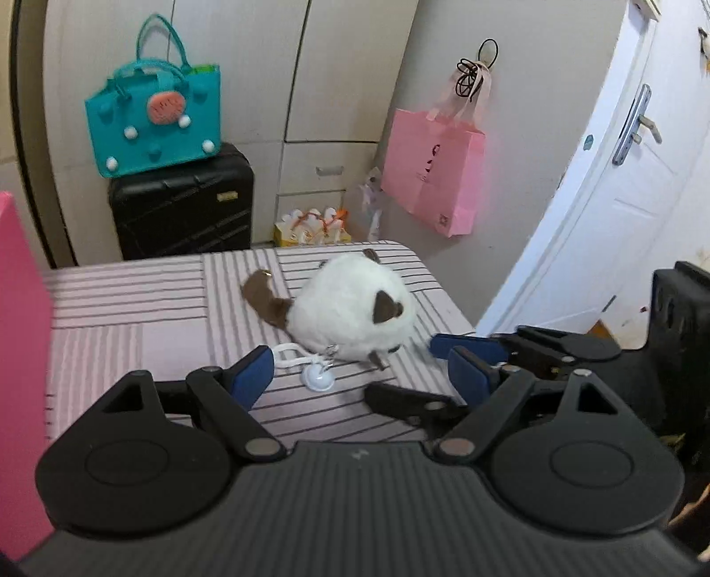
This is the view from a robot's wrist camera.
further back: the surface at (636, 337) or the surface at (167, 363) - The surface at (636, 337)
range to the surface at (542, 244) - 66.9 cm
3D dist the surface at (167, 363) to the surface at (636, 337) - 172.5 cm
